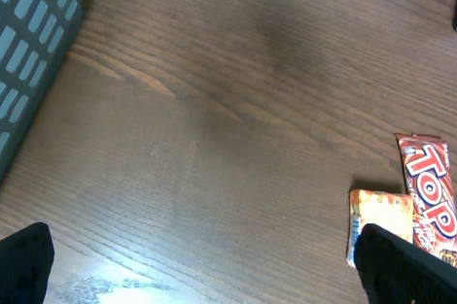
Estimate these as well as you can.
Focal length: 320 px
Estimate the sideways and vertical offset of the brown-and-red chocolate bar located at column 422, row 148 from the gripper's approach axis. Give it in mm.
It's 237 millimeters to the right and 95 millimeters down.
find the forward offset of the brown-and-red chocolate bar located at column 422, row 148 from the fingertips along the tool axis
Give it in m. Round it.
Approximately 0.23 meters.
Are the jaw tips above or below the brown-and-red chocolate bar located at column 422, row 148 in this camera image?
The jaw tips appear below the brown-and-red chocolate bar located at column 422, row 148 in the camera image.
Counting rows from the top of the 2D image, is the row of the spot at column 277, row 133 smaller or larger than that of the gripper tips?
The row number is smaller for the spot at column 277, row 133.
